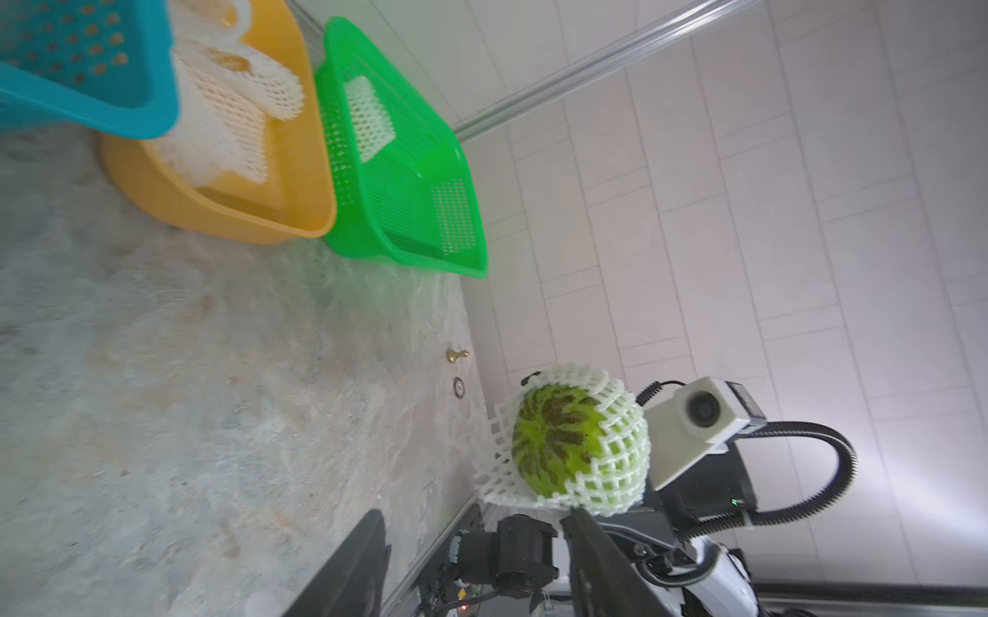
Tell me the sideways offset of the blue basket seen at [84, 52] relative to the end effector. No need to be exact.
21 cm left
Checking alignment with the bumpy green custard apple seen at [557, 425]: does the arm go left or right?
Right
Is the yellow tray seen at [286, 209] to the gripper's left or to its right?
Left
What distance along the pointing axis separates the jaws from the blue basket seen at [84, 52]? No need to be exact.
16 cm
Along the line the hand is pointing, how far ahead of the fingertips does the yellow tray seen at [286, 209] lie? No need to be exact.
30 cm
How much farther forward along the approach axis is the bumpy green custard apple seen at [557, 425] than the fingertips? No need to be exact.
8 cm
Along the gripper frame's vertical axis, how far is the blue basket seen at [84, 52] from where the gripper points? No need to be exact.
13 cm up
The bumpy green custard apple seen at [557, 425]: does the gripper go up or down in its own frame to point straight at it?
Down
